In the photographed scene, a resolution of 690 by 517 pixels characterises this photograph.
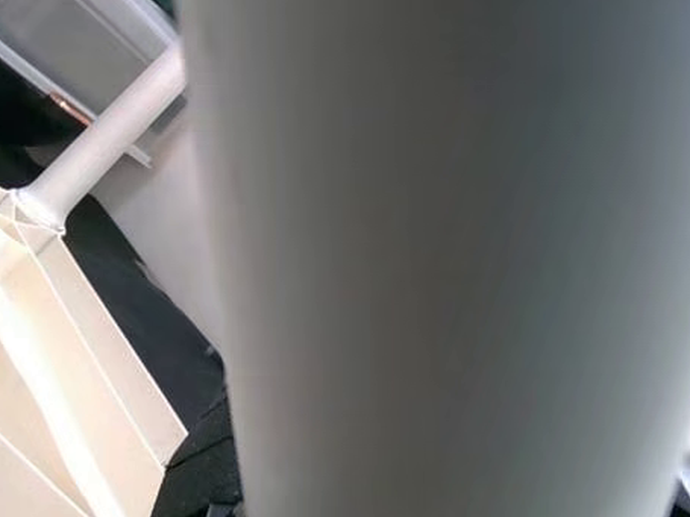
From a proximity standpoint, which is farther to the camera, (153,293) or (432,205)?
(153,293)

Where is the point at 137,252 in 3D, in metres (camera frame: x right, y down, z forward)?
(-0.255, -0.007, 0.753)

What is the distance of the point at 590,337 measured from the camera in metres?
0.045

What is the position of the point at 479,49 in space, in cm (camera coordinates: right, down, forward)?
(0.8, -1.3, 3.8)

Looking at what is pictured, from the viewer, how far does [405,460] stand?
1.97 inches

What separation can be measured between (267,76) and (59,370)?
1.296ft

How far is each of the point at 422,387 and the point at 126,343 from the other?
0.433 meters

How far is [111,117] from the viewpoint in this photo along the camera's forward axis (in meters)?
0.509

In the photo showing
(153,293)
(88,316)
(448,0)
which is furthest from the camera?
(153,293)

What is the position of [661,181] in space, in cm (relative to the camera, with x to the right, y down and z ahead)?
(2.1, -0.5, 4.2)

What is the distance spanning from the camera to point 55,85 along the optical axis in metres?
0.673

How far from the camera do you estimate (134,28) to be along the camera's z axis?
0.686 metres

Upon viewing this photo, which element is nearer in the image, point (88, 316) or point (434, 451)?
point (434, 451)

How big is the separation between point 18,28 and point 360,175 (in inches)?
27.78

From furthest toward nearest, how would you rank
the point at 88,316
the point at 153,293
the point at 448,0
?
the point at 153,293
the point at 88,316
the point at 448,0

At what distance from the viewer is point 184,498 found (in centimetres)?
6.8

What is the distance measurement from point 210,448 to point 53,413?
1.032 feet

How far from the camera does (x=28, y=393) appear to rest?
0.326 metres

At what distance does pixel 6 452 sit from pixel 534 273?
29.4 centimetres

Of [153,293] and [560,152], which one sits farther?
[153,293]

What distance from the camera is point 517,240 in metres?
0.042

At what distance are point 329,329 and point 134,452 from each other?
35.3 centimetres

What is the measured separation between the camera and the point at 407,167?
0.135 ft
